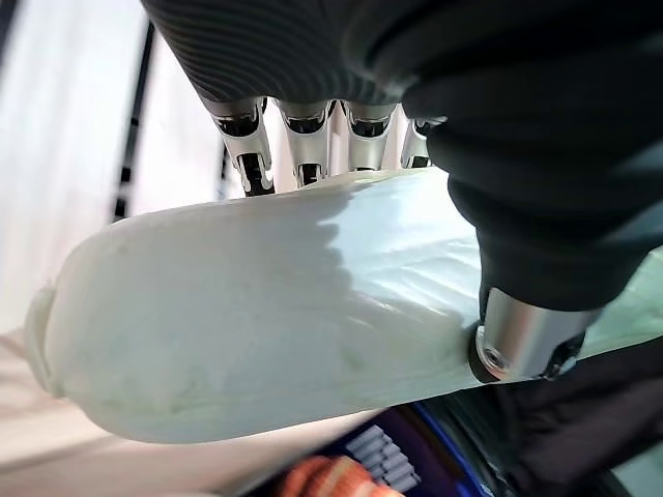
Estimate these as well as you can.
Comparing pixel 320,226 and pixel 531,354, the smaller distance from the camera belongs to pixel 531,354.
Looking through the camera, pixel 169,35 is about 6.2 cm away.
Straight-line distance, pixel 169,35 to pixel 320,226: 6.1 cm.
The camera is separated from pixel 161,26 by 6.0 cm.
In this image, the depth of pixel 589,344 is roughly 12.8 cm.
